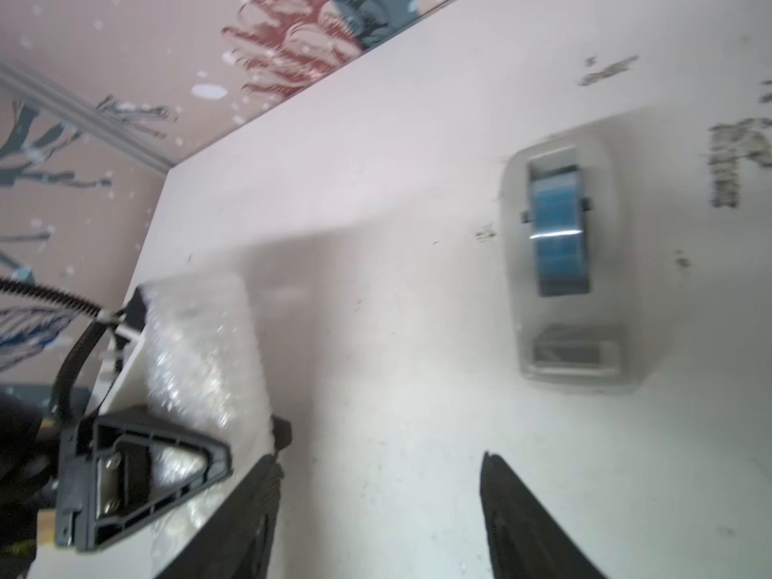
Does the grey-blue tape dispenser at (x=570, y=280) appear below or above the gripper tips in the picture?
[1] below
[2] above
2

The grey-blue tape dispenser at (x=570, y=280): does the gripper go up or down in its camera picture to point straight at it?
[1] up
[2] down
1

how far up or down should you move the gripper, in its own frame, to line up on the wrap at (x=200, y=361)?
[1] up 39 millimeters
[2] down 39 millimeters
2

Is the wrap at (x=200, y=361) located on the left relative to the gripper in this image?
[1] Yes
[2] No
1

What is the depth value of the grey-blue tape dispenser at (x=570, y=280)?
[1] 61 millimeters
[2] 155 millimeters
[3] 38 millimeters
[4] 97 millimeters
2

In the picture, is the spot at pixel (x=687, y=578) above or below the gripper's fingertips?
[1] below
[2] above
1

